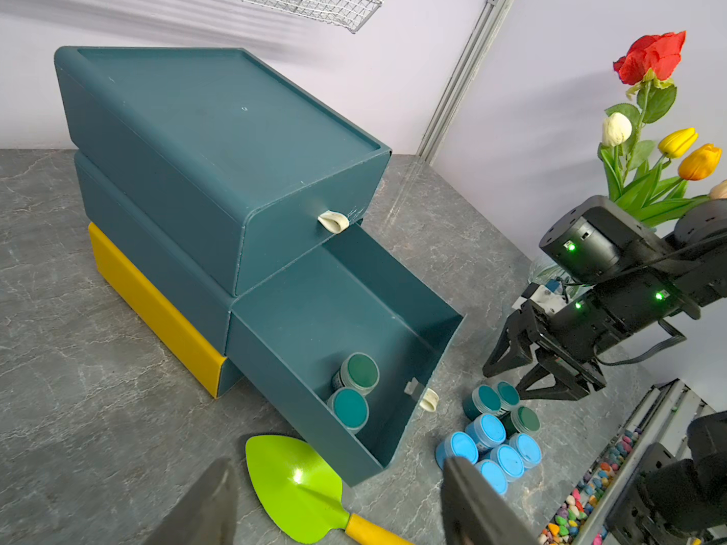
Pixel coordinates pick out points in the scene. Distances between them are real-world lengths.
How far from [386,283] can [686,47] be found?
2.139 feet

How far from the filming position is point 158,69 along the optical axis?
26.2 centimetres

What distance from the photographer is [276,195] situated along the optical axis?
0.710ft

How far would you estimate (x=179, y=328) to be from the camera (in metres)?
0.302

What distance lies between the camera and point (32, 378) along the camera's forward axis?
28.0 cm

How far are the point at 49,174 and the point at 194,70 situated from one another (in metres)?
0.326

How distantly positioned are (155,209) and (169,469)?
20.8cm

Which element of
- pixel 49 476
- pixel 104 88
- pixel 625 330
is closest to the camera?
pixel 104 88

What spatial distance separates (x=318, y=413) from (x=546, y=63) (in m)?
0.835

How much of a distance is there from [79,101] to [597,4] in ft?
2.807

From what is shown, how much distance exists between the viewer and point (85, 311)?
0.338m

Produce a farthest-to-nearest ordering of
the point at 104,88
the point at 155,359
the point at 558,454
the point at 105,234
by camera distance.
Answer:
the point at 558,454 > the point at 155,359 > the point at 105,234 > the point at 104,88

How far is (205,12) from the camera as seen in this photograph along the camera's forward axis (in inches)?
19.79

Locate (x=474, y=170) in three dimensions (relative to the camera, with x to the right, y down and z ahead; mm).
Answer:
(279, -246, 919)

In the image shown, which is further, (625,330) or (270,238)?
(625,330)

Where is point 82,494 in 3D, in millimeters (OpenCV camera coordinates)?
(-221, 164, 246)

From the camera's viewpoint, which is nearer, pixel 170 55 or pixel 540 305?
pixel 170 55

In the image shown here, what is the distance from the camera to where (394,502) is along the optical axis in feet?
1.122

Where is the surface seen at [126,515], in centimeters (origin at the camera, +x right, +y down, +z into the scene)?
(-18.7, 17.9, 24.9)

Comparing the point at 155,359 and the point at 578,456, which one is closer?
the point at 155,359

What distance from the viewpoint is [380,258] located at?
37.4 cm

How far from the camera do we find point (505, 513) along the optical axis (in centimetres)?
7.3

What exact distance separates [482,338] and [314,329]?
32.9 cm
